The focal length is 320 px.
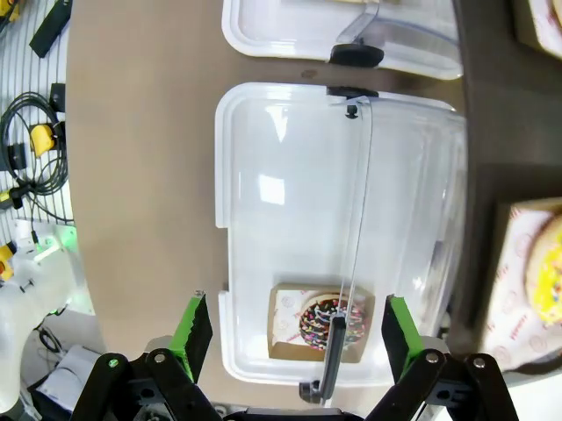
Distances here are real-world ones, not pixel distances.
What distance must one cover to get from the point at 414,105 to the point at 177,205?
1.090 ft

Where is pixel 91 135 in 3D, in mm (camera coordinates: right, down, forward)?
(-273, -118, 393)

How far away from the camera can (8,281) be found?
18.15 inches

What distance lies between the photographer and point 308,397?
0.45m

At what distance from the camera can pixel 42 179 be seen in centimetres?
56.4

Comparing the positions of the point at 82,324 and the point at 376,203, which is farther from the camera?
the point at 82,324

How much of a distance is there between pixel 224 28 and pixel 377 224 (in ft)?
1.02

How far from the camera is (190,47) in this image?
0.35m

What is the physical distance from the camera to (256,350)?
48.6 cm

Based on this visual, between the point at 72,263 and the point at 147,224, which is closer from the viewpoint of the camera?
the point at 147,224

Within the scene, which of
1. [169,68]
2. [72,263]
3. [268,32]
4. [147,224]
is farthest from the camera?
[72,263]

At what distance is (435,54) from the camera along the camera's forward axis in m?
0.32

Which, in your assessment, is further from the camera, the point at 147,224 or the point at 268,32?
the point at 147,224

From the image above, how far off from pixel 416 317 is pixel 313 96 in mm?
357

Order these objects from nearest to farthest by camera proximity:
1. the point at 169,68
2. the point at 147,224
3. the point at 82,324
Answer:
the point at 169,68 → the point at 147,224 → the point at 82,324

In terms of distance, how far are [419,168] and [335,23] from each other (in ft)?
0.68

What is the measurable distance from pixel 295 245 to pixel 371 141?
166 millimetres

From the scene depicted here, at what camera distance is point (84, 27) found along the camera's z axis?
339 millimetres

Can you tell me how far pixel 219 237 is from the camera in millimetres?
433

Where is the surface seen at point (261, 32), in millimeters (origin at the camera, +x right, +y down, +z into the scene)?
(-24, -217, 329)

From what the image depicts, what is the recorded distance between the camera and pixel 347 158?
0.38m

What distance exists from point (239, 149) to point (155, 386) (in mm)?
327

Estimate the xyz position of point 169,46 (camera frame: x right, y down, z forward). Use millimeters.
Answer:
(-144, -220, 350)
